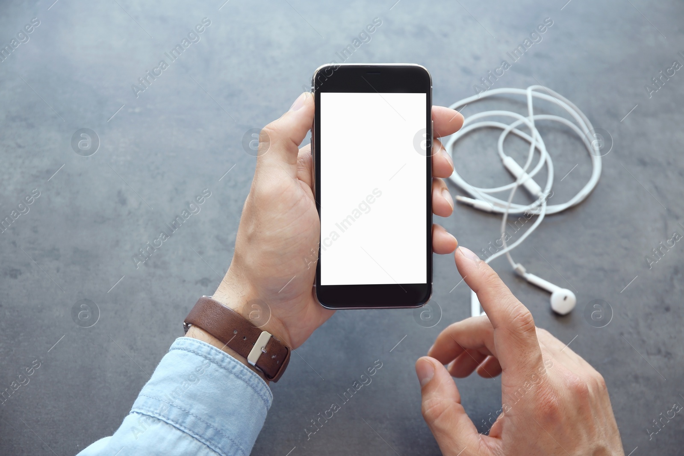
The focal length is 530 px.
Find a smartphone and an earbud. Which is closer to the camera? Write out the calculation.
Smartphone: at (372, 184), depth ~ 29.0 cm
Earbud: at (557, 292), depth ~ 33.1 cm
Depths: 29.0 < 33.1
Closer: smartphone
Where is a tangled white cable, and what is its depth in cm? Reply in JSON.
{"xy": [526, 177], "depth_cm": 34.7}
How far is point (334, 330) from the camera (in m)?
0.328
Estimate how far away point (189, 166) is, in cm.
35.2
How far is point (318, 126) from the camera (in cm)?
28.5
